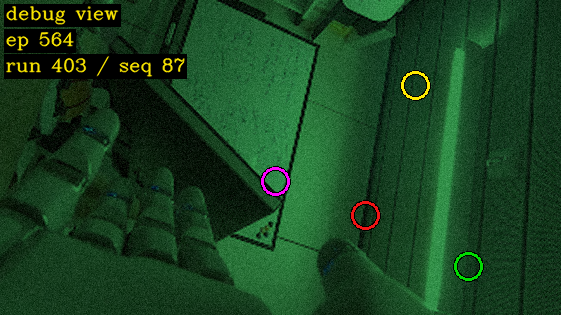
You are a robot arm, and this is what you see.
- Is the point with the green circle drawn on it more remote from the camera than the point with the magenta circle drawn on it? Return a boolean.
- False
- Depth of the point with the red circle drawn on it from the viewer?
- 2.52 metres
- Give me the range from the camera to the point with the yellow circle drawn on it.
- 2.45 metres
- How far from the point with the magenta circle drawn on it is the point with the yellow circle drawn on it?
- 1.04 metres
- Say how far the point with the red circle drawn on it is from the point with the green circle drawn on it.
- 0.81 metres
